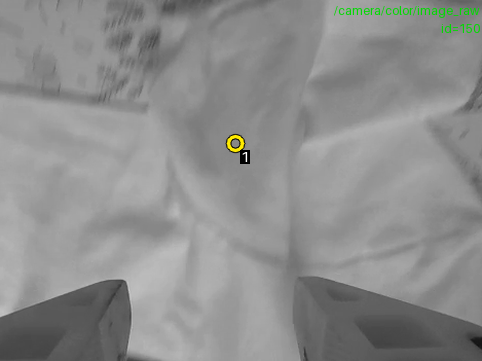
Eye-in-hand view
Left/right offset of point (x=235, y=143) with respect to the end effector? I need to move sideways to line up with point (x=235, y=143), and the move is 1.6 cm to the right.
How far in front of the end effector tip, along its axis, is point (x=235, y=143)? Along the gripper's pointing direction, point (x=235, y=143) lies ahead of the fingertips by 12.6 cm.
